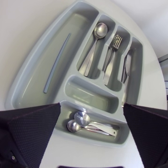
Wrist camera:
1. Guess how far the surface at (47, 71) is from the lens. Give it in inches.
8.9
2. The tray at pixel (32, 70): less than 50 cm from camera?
yes
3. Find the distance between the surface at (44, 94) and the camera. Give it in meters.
0.214
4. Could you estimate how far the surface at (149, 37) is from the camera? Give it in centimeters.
59.8
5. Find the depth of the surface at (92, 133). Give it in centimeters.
22.8
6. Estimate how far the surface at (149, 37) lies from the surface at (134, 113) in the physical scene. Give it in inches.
29.7
